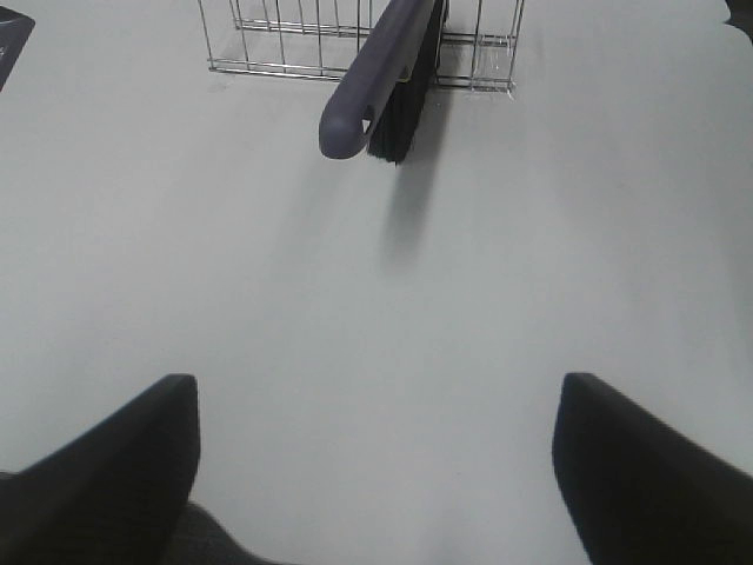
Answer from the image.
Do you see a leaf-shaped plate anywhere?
No
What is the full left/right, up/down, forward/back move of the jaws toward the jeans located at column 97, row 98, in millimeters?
I can't find the jeans in this picture.
